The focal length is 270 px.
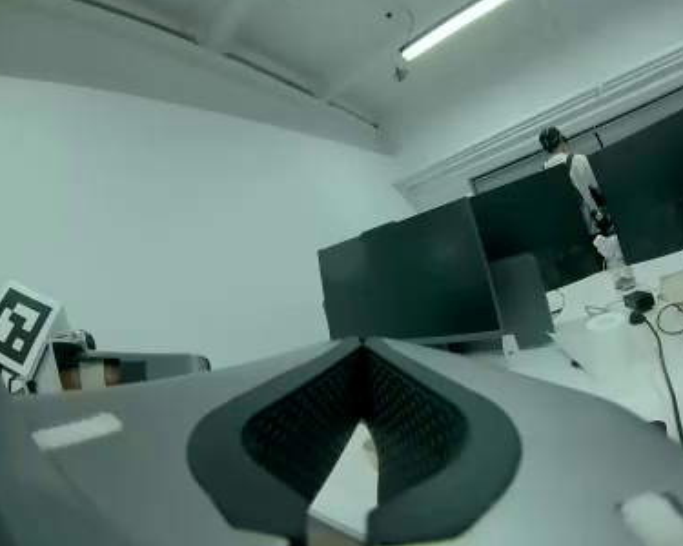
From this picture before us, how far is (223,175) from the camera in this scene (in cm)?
180.6

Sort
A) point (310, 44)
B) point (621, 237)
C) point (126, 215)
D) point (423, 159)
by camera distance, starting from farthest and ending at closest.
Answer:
point (423, 159), point (310, 44), point (126, 215), point (621, 237)

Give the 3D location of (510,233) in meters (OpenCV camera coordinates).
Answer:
(0.497, -0.099, 0.719)

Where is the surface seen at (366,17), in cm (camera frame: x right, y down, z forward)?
(18.2, -234.8, 185.9)

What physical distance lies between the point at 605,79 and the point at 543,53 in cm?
73.7

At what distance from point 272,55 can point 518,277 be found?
3.026 meters

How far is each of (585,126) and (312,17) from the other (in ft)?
9.544

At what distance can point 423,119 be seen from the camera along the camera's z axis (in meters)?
3.011

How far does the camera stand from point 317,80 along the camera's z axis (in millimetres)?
2730

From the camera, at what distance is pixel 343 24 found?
76.23 inches

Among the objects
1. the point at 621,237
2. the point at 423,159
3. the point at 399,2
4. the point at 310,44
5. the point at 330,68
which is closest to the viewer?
the point at 621,237

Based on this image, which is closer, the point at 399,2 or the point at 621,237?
the point at 621,237

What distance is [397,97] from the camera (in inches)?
119.90

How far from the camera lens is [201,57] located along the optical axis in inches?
72.85

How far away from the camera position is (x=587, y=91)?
63.15 inches

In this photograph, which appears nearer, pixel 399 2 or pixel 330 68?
pixel 399 2

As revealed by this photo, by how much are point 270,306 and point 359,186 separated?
1.618 meters

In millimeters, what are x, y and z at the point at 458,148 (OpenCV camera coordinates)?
(1347, -1410, 2770)

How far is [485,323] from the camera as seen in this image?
1.780 feet

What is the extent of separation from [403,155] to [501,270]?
314.0cm

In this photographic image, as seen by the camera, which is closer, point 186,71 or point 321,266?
point 321,266

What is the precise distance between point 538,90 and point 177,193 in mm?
3367

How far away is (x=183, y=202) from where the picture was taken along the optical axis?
158.4 cm
